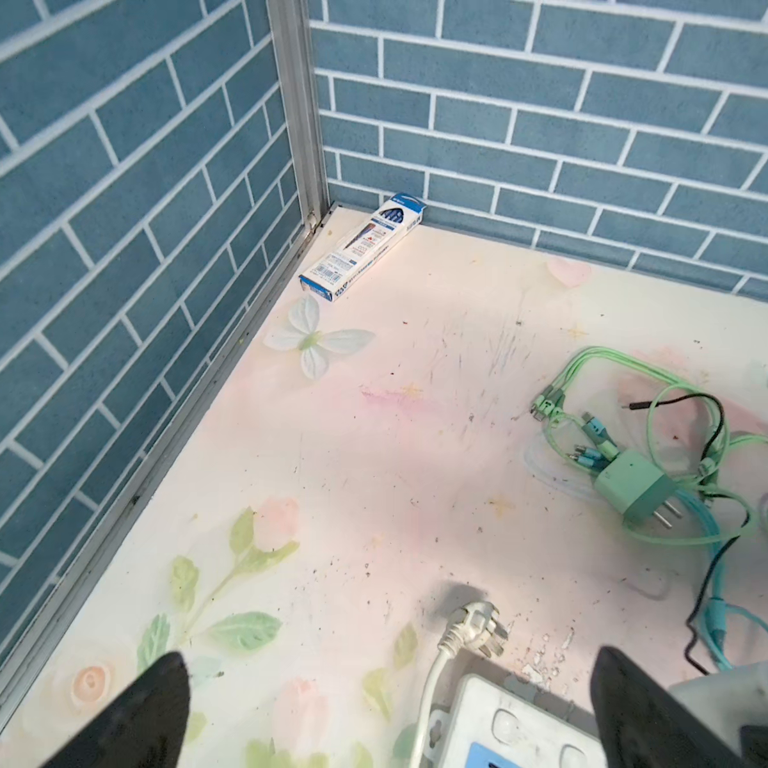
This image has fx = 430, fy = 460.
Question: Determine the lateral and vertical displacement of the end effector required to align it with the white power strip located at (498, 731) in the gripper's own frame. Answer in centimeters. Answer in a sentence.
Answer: It's 7.2 centimetres right and 19.1 centimetres down in the gripper's frame.

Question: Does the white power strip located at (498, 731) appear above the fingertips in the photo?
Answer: No.

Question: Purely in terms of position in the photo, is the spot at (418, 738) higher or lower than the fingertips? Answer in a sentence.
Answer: In the photo, the spot at (418, 738) appears lower than the fingertips.

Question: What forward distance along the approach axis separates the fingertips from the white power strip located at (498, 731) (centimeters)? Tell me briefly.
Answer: 9.5 centimetres or so.

